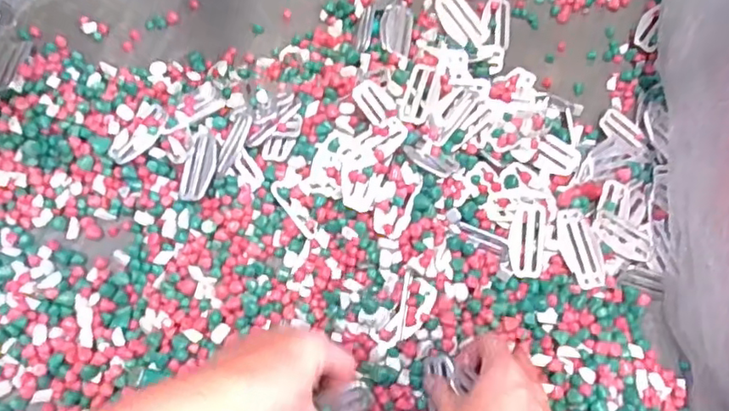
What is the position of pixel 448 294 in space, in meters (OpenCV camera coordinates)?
(0.066, 0.069, 0.457)

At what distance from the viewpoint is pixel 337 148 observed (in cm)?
48.6

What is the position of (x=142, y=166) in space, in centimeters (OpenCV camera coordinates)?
(-18.7, -3.3, 50.1)

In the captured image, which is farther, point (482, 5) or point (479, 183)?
point (482, 5)

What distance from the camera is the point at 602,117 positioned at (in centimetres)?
53.3

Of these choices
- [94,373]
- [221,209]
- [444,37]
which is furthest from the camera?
[444,37]

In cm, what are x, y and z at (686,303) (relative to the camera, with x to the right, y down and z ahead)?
(25.8, 7.8, 46.4)

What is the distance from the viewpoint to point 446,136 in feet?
1.584

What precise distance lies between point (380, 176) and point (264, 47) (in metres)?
0.184

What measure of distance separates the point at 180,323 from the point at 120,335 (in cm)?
4.5

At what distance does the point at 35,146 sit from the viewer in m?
0.494

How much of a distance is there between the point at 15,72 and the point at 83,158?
0.107 m

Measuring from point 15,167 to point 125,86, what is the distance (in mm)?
111

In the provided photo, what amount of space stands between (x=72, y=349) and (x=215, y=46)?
0.953ft

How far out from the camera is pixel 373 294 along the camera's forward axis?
0.465 metres

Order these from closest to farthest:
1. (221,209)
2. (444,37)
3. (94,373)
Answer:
(94,373)
(221,209)
(444,37)

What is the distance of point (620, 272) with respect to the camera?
1.550ft

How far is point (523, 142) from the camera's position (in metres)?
0.487

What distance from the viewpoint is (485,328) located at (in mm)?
455

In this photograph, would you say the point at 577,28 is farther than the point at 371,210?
Yes

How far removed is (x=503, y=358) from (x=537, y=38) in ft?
1.097

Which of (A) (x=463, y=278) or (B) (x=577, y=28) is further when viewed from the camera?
(B) (x=577, y=28)

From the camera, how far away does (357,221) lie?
1.558ft
